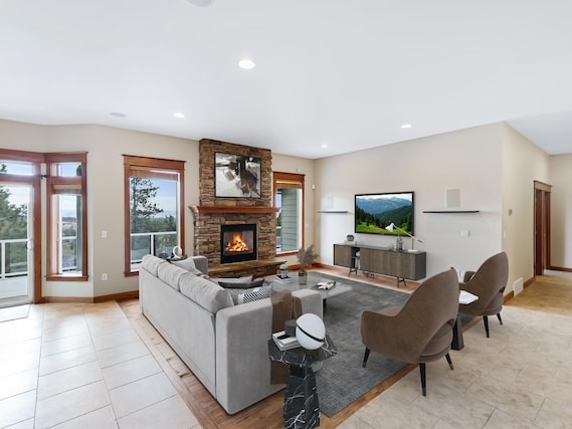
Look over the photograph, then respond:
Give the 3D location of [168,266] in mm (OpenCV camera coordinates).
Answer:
(-1350, 604, 3433)

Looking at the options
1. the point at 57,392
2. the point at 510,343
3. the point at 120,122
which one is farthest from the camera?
the point at 120,122

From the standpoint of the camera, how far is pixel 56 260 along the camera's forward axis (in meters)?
4.99

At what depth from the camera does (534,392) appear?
2.33 meters

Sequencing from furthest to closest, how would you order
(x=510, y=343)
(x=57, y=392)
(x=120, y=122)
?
(x=120, y=122) → (x=510, y=343) → (x=57, y=392)

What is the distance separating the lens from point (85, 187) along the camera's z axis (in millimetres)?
4934

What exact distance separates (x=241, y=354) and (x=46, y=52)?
3.13 metres

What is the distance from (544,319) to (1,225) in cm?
814

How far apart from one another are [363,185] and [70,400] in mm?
5841

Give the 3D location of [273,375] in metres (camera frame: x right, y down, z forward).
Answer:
(-0.09, 1.25, 2.28)

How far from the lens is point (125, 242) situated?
5137mm

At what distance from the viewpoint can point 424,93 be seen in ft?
11.3

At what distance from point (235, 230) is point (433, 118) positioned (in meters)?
4.24

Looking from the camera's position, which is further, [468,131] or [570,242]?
[570,242]

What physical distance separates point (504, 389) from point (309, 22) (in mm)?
3364

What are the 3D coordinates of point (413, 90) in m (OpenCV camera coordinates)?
(1.50, -1.45, 3.36)

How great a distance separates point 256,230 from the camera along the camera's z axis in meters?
6.55

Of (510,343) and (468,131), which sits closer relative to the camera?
(510,343)

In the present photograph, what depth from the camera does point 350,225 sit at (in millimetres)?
6929

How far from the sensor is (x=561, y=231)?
22.1 feet

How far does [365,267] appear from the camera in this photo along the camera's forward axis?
6078 millimetres

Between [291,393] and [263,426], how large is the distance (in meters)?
0.34

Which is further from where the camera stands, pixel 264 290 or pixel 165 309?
pixel 165 309
